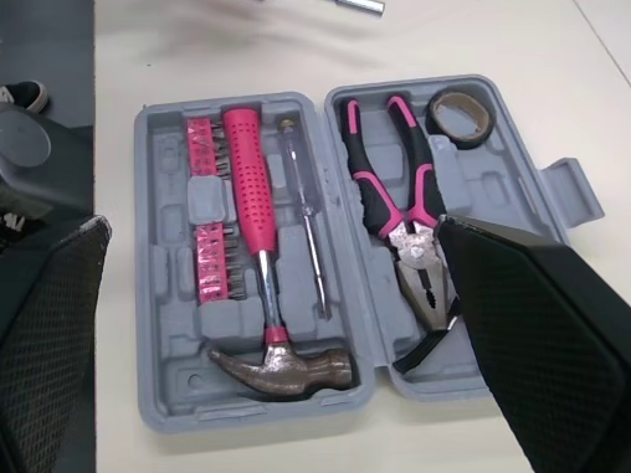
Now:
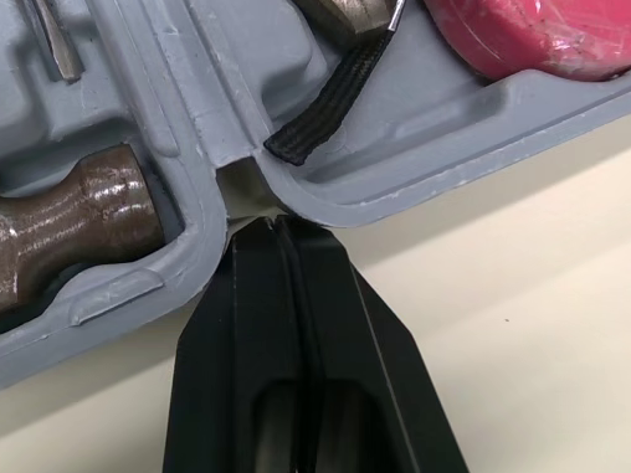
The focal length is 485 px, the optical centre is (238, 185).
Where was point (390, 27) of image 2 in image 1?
[448, 329]
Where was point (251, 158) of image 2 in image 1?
[387, 366]
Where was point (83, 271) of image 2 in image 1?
[324, 388]
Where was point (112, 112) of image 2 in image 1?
[339, 335]
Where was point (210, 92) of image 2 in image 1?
[377, 339]
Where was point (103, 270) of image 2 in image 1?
[332, 390]
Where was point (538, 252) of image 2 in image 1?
[499, 438]
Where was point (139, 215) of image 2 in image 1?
[347, 374]
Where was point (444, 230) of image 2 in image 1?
[458, 415]
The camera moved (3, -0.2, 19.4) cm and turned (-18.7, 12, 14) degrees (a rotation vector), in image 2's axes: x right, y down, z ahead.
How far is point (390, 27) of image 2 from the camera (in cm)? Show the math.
In image 1: (448, 329)
Lens distortion: small
With the camera's turn undone = (448, 329) rotated by (18.7, -12, -14) degrees = (339, 126)
Shift in y = 126 - 27 = 99 px
Pixels from centre = 126 - 185 = -59 px
Depth = (focal length × move down - pixels from centre × move ahead) / shift = (485 × (-0.2) - (-59) × 19.4) / 99 = (-97 - (-1144.6)) / 99 = 1047.6 / 99 = 10.6 cm
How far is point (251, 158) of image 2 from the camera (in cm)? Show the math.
In image 1: (387, 366)
Lens distortion: small
With the camera's turn undone = (387, 366) rotated by (18.7, -12, -14) degrees = (293, 172)
Shift in x = 293 - 251 = 42 px
Pixels from centre = 293 - 238 = 55 px
Depth = (focal length × move right - pixels from centre × move ahead) / shift = (485 × 3 - 55 × 19.4) / 42 = (1455 - 1067) / 42 = 388 / 42 = 9.2 cm
